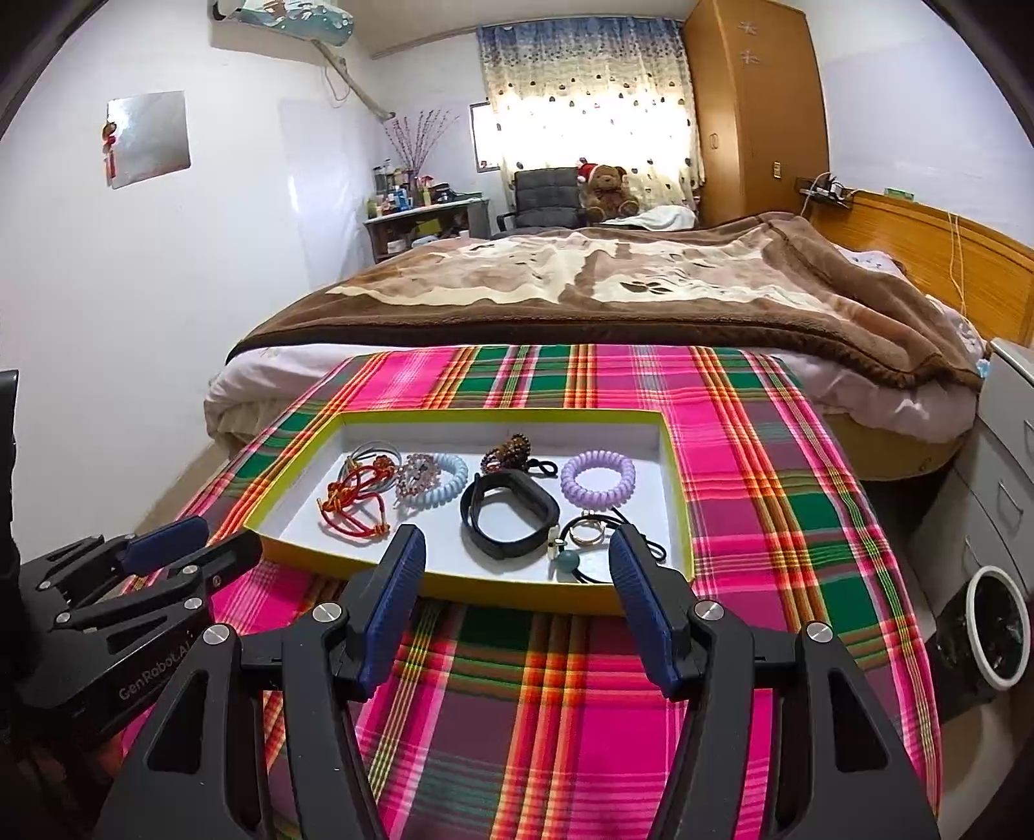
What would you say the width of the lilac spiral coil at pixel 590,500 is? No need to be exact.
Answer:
5 centimeters
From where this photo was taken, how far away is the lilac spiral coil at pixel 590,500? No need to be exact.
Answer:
25 centimeters
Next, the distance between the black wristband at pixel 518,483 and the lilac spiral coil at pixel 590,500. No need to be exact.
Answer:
5 centimeters
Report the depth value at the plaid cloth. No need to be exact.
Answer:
15 centimeters
